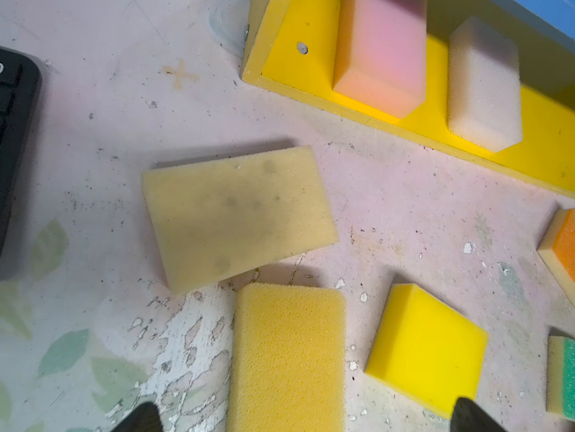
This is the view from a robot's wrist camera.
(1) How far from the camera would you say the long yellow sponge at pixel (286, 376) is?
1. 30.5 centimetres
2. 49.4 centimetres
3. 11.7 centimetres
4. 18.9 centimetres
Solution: 4
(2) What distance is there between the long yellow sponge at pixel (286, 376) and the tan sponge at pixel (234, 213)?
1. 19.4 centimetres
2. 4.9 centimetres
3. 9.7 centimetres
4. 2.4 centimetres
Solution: 3
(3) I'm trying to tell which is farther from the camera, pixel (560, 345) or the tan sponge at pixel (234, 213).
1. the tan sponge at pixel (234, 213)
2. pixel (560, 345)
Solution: 2
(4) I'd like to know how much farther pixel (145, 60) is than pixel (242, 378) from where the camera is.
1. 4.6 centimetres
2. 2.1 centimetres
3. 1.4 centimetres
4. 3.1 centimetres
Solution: 1
